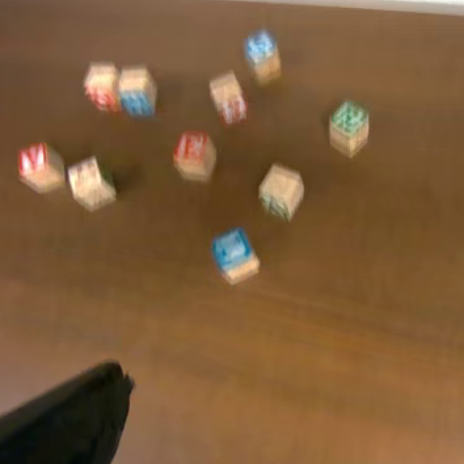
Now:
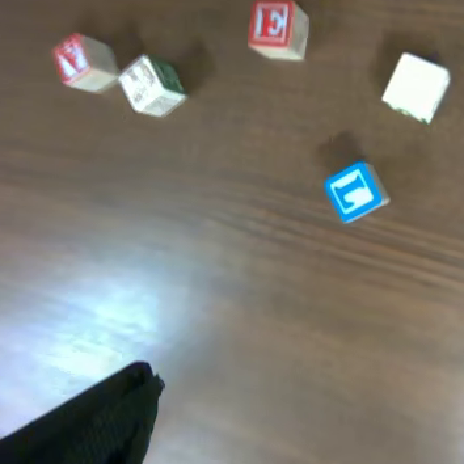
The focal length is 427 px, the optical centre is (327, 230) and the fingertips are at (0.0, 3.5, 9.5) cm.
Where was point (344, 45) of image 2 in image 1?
[239, 173]
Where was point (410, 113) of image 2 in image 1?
[277, 211]
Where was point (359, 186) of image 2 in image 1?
[236, 242]
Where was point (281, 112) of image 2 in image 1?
[188, 208]
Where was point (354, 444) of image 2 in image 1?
out of view
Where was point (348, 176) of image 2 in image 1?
[229, 236]
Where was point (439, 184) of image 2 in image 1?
[296, 253]
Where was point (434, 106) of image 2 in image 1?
[293, 206]
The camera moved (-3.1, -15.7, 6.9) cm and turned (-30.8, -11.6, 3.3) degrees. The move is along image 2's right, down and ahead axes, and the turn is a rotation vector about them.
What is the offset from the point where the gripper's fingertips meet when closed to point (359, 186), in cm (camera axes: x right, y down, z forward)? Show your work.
Same point in image 1: (236, 242)
Lens distortion: small
Corrected for the turn = (236, 242) rotated by (30.8, 11.6, -3.3) degrees = (313, -3)
Disparity in y = -3 - 186 = -189 px
Pixels from centre = -3 - 230 = -233 px
Depth = (focal length × move down - pixels from centre × move ahead) / disparity = (427 × (-15.7) - (-233) × 6.9) / (-189) = (-6703.9 - (-1607.7)) / (-189) = -5096.2 / (-189) = 27.0 cm
Right of the camera = (x - centre x) × depth / focal length = (359 - 327) × 27.0 / 427 = 2.0 cm
Down from the camera = (y - centre y) × depth / focal length = (186 - 230) × 27.0 / 427 = -2.8 cm
Offset = (right, down, depth) - fingertips = (2.0, -2.8, 27.0) - (0.0, 3.5, 9.5) = (2.0, -6.3, 17.5) cm
Between the fingers? no
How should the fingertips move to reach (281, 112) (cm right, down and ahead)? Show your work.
Same point in image 1: (188, 208)
Lens distortion: small
Corrected for the turn = (188, 208) rotated by (30.8, 11.6, -3.3) degrees = (255, -40)
Disparity in y = -40 - 112 = -152 px
Pixels from centre = -40 - 230 = -270 px
Depth = (focal length × move down - pixels from centre × move ahead) / disparity = (427 × (-15.7) - (-270) × 6.9) / (-152) = (-6703.9 - (-1863)) / (-152) = -4840.9 / (-152) = 31.8 cm
Right of the camera = (x - centre x) × depth / focal length = (281 - 327) × 31.8 / 427 = -3.4 cm
Down from the camera = (y - centre y) × depth / focal length = (112 - 230) × 31.8 / 427 = -8.8 cm
Offset = (right, down, depth) - fingertips = (-3.4, -8.8, 31.8) - (0.0, 3.5, 9.5) = (-3.4, -12.3, 22.3) cm
Between the fingers? no
